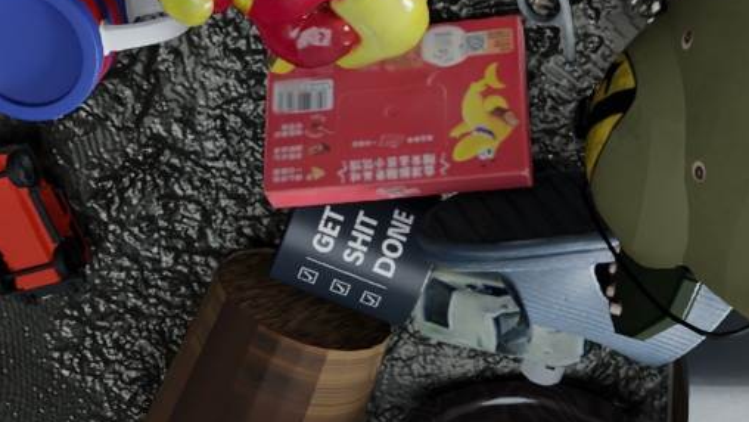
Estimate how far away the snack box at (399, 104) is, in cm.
68.3
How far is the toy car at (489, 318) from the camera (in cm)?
74.4
